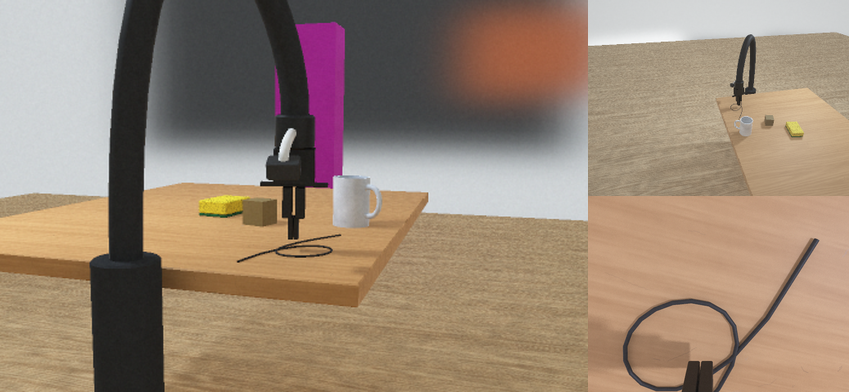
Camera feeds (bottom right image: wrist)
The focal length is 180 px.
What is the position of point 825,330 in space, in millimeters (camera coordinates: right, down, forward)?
(79, 27, 139)

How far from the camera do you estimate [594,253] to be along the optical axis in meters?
0.117

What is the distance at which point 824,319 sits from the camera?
0.447 ft

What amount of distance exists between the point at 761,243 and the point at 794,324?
6.4 centimetres

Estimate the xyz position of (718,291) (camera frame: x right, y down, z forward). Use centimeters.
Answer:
(0.0, -0.2, 12.7)

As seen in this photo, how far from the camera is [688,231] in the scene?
0.114 metres

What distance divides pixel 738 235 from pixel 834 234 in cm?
6.0

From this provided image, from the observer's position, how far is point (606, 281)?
0.122m

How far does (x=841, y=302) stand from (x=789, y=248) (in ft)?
0.179

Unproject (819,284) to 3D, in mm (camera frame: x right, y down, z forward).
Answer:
(68, -7, 128)

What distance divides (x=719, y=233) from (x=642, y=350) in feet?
0.339

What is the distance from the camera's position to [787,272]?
0.125 m

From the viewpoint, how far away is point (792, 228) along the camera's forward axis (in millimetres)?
116

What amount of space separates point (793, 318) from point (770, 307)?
1.9cm

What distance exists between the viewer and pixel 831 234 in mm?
118

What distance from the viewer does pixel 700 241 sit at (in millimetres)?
117

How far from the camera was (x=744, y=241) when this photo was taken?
0.118 metres
